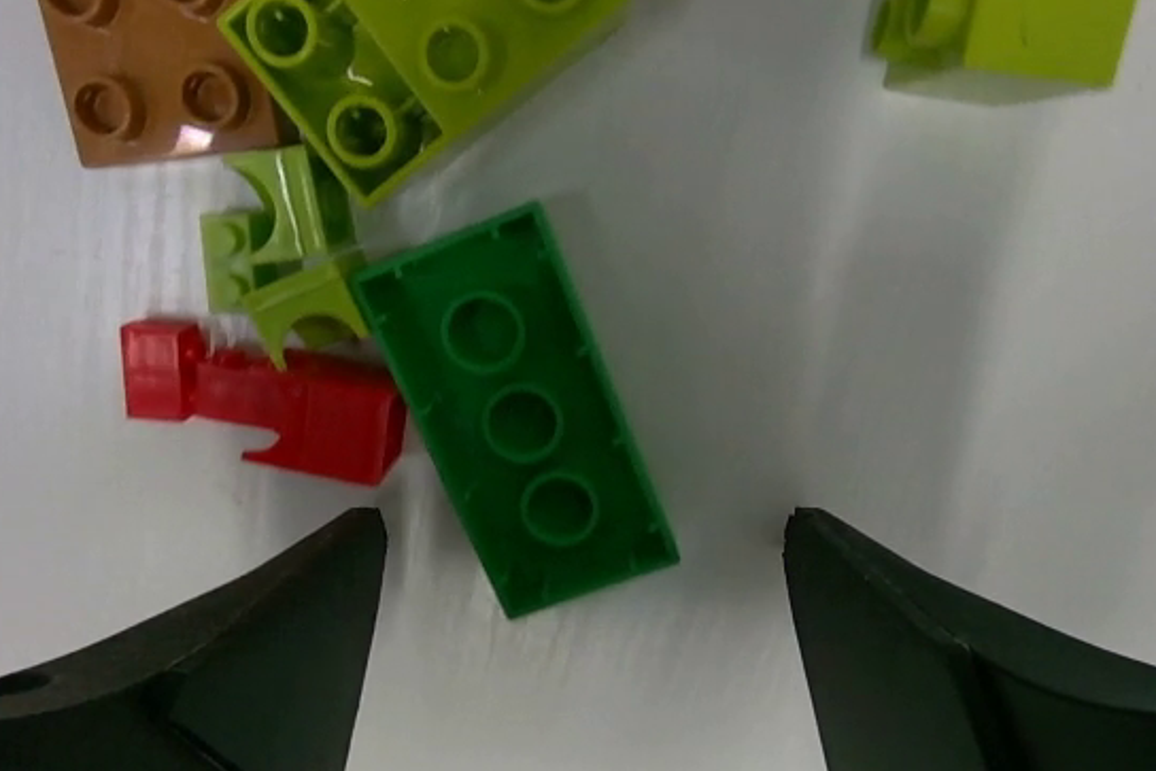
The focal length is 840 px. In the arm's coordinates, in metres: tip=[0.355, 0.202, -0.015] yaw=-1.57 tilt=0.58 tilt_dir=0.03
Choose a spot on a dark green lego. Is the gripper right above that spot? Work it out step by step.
Dark green lego: at (517, 406)
Where the gripper would land: (579, 537)
Error right in the picture ≈ -0.010 m
Error up in the picture ≈ 0.026 m
Picture right, in the arm's axes = (cos(yaw), sin(yaw)) = (cos(-1.57), sin(-1.57)) = (0.001, -1.000)
Picture up, in the arm's axes = (-sin(yaw), cos(yaw)) = (1.000, 0.001)
Move = error right × picture right + error up × picture up = -0.010 × (0.001, -1.000) + 0.026 × (1.000, 0.001) = (0.026, 0.010) m
Target = tip + move = (0.355, 0.202) + (0.026, 0.010) = (0.381, 0.212) m
Distance to move = √(0.026² + 0.010²) = 0.028 m
Lined up (within 0.02 m)? 0.028 ≥ 0.02, so no
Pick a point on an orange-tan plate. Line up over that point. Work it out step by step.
Orange-tan plate: at (134, 24)
Where the gripper would land: (579, 537)
Error right in the picture ≈ -0.064 m
Error up in the picture ≈ 0.084 m
Picture right, in the arm's axes = (cos(yaw), sin(yaw)) = (cos(-1.57), sin(-1.57)) = (0.001, -1.000)
Picture up, in the arm's axes = (-sin(yaw), cos(yaw)) = (1.000, 0.001)
Move = error right × picture right + error up × picture up = -0.064 × (0.001, -1.000) + 0.084 × (1.000, 0.001) = (0.084, 0.064) m
Target = tip + move = (0.355, 0.202) + (0.084, 0.064) = (0.439, 0.266) m
Distance to move = √(0.084² + 0.064²) = 0.106 m
Already lined up (within 0.02 m)? 0.106 ≥ 0.02, so no
